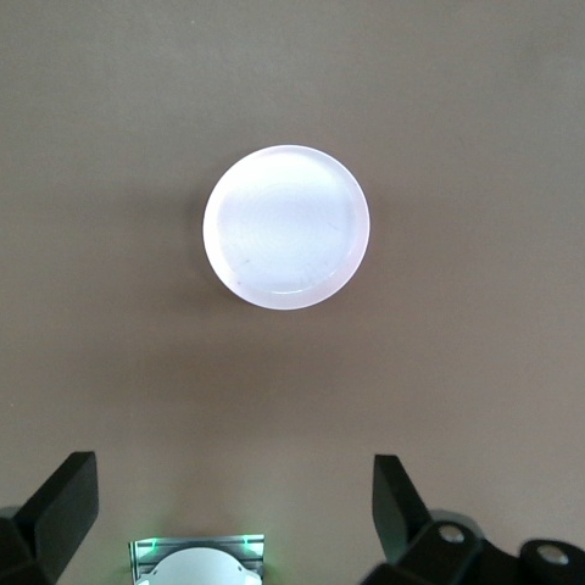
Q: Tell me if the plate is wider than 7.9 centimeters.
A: yes
